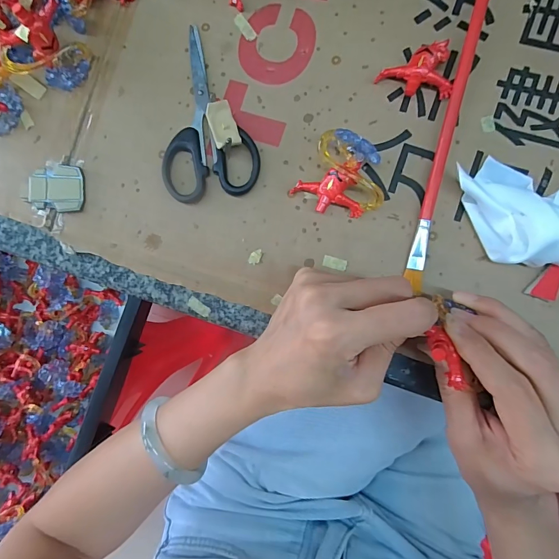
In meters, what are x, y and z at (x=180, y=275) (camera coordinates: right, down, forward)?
(-0.072, -0.003, 0.262)

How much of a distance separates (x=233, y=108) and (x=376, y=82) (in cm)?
10.1

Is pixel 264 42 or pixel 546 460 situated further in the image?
pixel 264 42

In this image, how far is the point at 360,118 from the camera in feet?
0.852

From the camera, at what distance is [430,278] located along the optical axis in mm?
251

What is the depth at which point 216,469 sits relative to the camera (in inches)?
14.10

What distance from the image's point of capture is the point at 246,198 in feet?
0.856

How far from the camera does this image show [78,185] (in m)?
0.262

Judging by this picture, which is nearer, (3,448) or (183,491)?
(183,491)

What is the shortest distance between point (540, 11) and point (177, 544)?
1.713 ft

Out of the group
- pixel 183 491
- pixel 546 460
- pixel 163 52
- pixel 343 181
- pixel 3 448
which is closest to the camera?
pixel 546 460

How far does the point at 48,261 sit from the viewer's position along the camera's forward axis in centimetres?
27.9

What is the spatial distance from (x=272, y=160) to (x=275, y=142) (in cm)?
1.3

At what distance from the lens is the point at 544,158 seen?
0.829ft

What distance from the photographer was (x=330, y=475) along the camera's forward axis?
34.2 cm

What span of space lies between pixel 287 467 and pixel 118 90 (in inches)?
13.67

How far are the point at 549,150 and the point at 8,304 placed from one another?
0.636 m

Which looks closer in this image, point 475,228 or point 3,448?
point 475,228

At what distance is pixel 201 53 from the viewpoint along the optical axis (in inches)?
10.45

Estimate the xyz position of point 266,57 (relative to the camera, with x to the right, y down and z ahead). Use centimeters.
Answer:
(-1.0, -16.1, 26.5)

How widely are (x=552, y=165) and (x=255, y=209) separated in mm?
196

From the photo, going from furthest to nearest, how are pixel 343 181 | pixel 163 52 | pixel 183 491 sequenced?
pixel 183 491
pixel 163 52
pixel 343 181

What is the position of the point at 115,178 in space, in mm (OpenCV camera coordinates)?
(-122, -75, 264)
